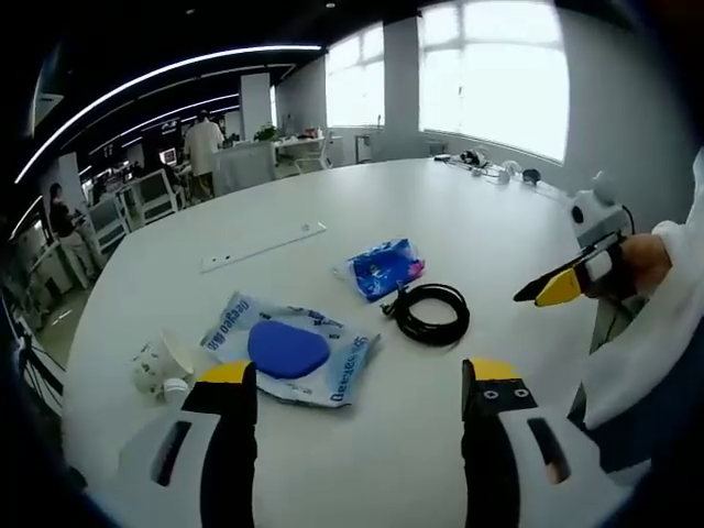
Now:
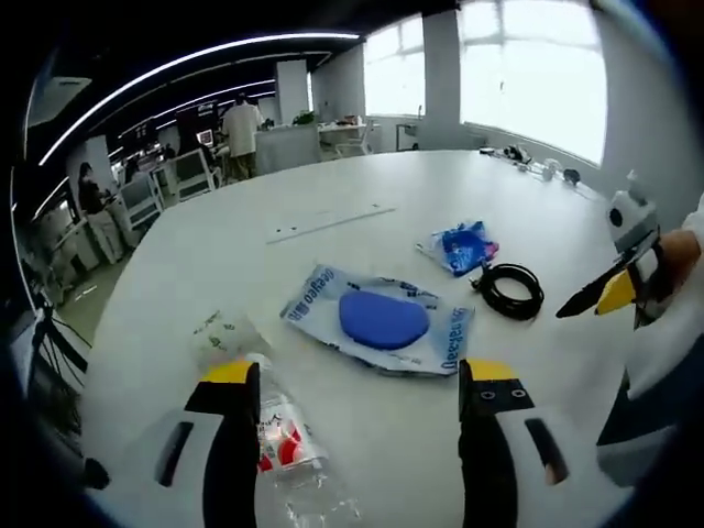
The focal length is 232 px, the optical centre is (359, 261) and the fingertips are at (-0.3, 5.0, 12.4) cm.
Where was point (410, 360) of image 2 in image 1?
[303, 390]
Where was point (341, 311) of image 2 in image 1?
[250, 342]
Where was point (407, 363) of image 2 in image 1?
[299, 393]
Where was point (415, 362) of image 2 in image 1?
[306, 392]
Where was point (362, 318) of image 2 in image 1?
[267, 348]
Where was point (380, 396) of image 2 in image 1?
[276, 421]
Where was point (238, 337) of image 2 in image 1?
[161, 364]
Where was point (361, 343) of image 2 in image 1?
[263, 372]
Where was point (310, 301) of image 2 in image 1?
[225, 331]
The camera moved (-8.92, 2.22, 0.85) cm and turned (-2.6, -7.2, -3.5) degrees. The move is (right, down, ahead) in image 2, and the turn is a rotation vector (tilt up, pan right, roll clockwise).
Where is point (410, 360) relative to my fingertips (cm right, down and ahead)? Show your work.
Same point in image 1: (303, 390)
Lens distortion: too large to triangulate
Depth ≈ 21.5 cm
Right of the camera ≈ 5.2 cm
Down from the camera ≈ 10.0 cm
Offset = (right, down, depth) - fingertips = (5.2, 10.0, 21.5) - (-0.3, 5.0, 12.4) = (5.5, 5.0, 9.1) cm
Between the fingers? no
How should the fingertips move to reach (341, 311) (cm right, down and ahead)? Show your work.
Same point in image 1: (250, 342)
Lens distortion: too large to triangulate
Depth ≈ 26.8 cm
Right of the camera = (x - centre x) · depth / focal length = (341 - 359) · 26.8 / 232 = -2.1 cm
Down from the camera = (y - centre y) · depth / focal length = (311 - 261) · 26.8 / 232 = 5.8 cm
Offset = (right, down, depth) - fingertips = (-2.1, 5.8, 26.8) - (-0.3, 5.0, 12.4) = (-1.8, 0.8, 14.4) cm
Between the fingers? no
